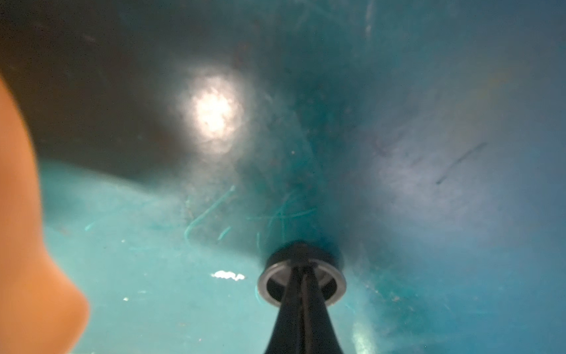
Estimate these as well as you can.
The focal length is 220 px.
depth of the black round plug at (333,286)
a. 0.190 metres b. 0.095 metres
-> b
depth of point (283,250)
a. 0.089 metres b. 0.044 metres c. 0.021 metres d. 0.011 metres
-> a
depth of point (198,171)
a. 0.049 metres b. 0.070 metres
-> b
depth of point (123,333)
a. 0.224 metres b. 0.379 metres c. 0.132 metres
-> c
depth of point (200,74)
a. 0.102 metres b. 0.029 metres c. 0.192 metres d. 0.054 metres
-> d
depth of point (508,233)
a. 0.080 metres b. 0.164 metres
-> a
